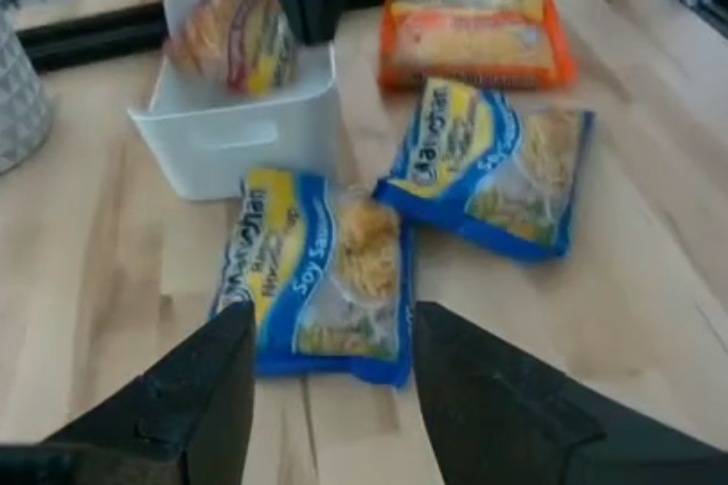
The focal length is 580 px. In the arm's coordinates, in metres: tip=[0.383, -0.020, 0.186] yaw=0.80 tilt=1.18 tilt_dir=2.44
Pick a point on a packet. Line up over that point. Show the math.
Packet: pixel (243, 26)
Spot straight below the gripper: below the image
Gap right in the image: about -0.057 m
Gap up in the image: about 0.361 m
Image right, in the arm's axes = (cos(yaw), sin(yaw)) = (cos(0.80), sin(0.80)) = (0.697, 0.717)
Image up, in the arm's axes = (-sin(yaw), cos(yaw)) = (-0.717, 0.697)
Move = gap right * image right + gap up * image up = -0.057 * (0.697, 0.717) + 0.361 * (-0.717, 0.697) = (-0.299, 0.211) m
Target = tip + move = (0.383, -0.020) + (-0.299, 0.211) = (0.084, 0.191) m
Length of the move = sqrt((-0.299)^2 + 0.211^2) = 0.366 m
Lined up to begin with (within 0.02 m)? 0.366 >= 0.02, so no
